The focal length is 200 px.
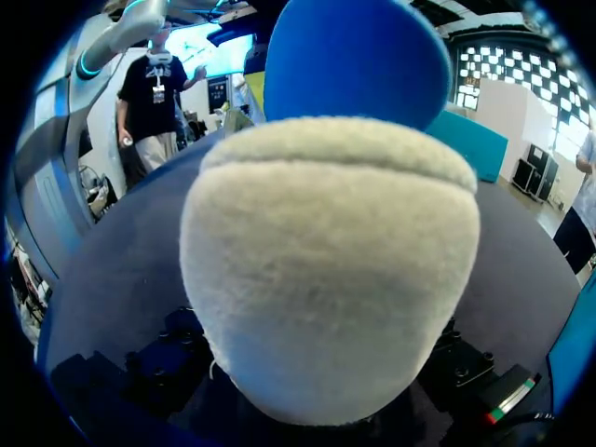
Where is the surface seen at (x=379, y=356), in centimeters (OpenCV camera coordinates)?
(1.8, 3.3, 4.1)

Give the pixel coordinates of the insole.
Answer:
(353, 60)

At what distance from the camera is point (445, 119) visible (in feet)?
0.915

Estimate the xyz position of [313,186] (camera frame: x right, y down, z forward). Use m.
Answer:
(0.000, -0.008, 0.035)

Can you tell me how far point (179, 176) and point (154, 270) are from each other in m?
0.253

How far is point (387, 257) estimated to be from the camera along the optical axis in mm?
35

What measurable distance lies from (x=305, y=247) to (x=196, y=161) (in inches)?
18.22

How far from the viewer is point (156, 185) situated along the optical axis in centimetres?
29.3

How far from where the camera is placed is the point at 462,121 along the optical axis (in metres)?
0.274

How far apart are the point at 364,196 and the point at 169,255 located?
0.658ft

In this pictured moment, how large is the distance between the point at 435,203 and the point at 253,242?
3.7cm

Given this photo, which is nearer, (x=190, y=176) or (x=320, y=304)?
(x=320, y=304)

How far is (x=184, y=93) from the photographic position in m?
2.729

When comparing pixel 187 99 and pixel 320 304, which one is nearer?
pixel 320 304

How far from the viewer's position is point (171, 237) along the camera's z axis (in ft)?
0.592

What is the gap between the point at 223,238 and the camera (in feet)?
0.124

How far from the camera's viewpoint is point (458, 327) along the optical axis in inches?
4.12
